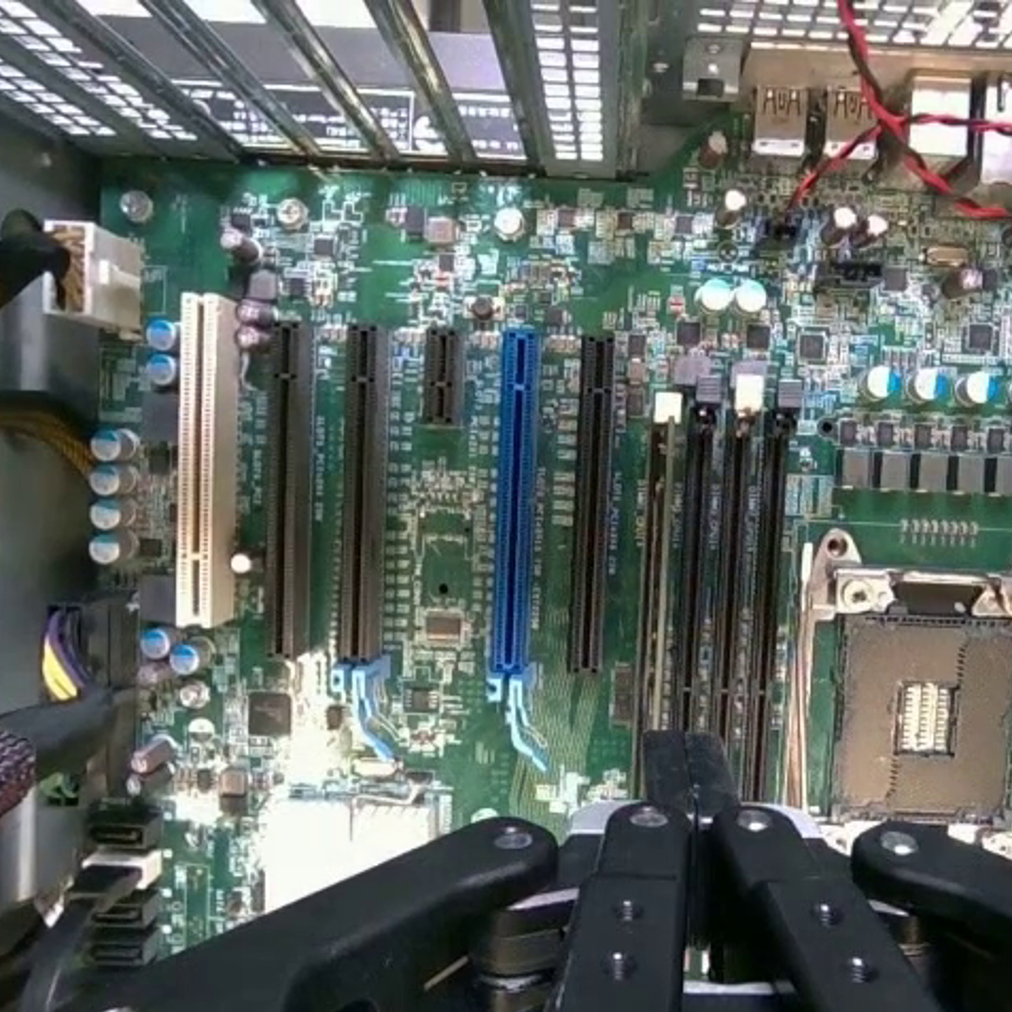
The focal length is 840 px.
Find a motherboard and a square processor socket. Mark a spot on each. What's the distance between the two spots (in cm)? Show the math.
Motherboard: at (522, 476), depth ≈ 22.1 cm
Square processor socket: at (928, 684), depth ≈ 23.0 cm
Gap in the image plane ≈ 12.4 cm
Depth gap = 23.0 - 22.1 = 0.9 cm
Total distance = √(gap in the image plane² + depth gap²) = √(12.4² + 0.9²) = 12.4 cm
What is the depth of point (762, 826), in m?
0.110
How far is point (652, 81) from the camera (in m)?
0.203
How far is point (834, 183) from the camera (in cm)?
22.0
